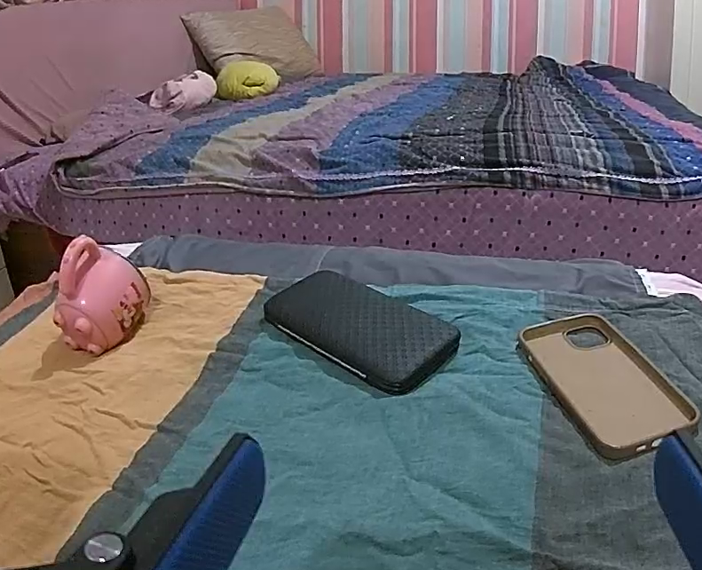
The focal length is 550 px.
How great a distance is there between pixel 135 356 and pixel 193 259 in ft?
0.546

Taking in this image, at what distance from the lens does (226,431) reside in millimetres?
347

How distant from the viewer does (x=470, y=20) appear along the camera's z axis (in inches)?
100.33

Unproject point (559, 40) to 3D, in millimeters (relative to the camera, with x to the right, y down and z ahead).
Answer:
(1013, -1255, 2437)

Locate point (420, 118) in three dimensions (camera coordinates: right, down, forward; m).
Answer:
(0.150, -0.380, 1.206)

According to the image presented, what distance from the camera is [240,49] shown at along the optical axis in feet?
8.016

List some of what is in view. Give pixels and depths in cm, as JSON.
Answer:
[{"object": "bed", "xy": [437, 154], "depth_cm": 99.2}, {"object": "tan phone case", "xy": [608, 386], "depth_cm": 33.2}, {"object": "black phone case", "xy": [362, 328], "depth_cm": 41.7}, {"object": "striped cloth", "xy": [366, 544], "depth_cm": 25.4}, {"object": "pink piggy bank", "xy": [102, 309], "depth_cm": 42.7}]

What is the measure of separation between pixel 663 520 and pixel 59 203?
4.622ft

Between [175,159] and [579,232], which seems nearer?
[579,232]

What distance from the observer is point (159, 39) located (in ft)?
7.298

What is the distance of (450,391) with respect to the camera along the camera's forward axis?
358 millimetres

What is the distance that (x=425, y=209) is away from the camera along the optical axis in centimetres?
95.8

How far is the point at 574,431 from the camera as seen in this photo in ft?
0.994

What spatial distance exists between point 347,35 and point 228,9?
70.3 centimetres

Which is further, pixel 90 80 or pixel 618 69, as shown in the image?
pixel 618 69

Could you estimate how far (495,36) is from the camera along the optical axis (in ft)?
8.344

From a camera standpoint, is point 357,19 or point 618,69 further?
point 357,19
